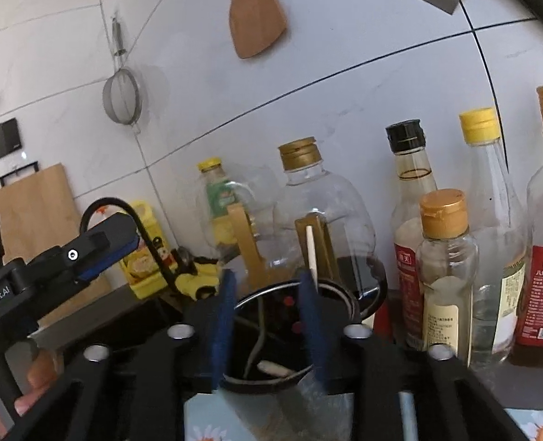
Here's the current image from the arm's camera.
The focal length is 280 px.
Is it pixel <317, 235> or pixel <178, 231> that's farther from the camera?
pixel <178, 231>
how far pixel <399, 203> from pixel <455, 147>
about 7.8 cm
Identify whichever of pixel <455, 147> and pixel <165, 130> lies farther from the camera.
pixel <165, 130>
Estimate depth: pixel <294, 40>.
about 28.0 cm
I'm checking: pixel <399, 203> further than 53 cm from the camera?
no
More than 20 cm between the camera and pixel <286, 135>?
yes
Not the pixel distance, the real one: how far is pixel <317, 235> from pixel <178, 231>?
about 62.3 cm
